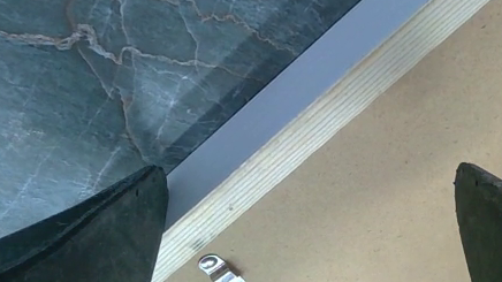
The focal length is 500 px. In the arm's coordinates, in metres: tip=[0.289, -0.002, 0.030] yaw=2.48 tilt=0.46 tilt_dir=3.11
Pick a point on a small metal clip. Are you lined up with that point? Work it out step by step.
Small metal clip: pixel (214, 266)
Spot straight below the gripper: (300, 163)
Error right in the image ≈ -0.030 m
Error up in the image ≈ -0.046 m
Image right, in the arm's axes = (cos(yaw), sin(yaw)) = (cos(2.48), sin(2.48)) = (-0.789, 0.614)
Image up, in the arm's axes = (-sin(yaw), cos(yaw)) = (-0.614, -0.789)
Move = error right × image right + error up × image up = -0.030 × (-0.789, 0.614) + (-0.046) × (-0.614, -0.789) = (0.052, 0.018) m
Target = tip + move = (0.289, -0.002) + (0.052, 0.018) = (0.341, 0.016) m
Length of the move = √(0.052² + 0.018²) = 0.055 m
Lined up (within 0.02 m)? 0.055 ≥ 0.02, so no
